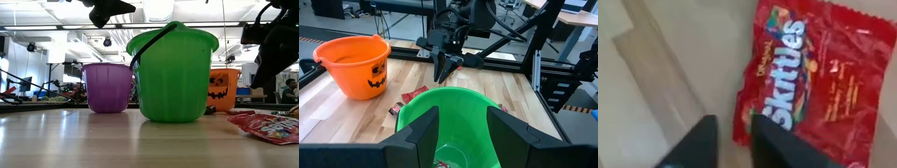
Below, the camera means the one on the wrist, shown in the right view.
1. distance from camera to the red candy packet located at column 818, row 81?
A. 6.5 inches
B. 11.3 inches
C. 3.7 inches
A. 6.5 inches
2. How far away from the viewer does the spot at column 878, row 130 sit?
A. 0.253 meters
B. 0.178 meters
B. 0.178 meters
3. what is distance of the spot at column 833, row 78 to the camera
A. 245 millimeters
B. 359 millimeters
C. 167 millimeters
C. 167 millimeters
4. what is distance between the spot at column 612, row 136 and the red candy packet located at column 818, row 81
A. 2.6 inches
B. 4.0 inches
B. 4.0 inches
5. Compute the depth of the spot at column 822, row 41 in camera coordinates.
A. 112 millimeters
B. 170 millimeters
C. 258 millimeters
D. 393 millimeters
B. 170 millimeters
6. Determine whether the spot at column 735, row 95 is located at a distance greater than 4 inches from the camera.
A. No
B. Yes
B. Yes
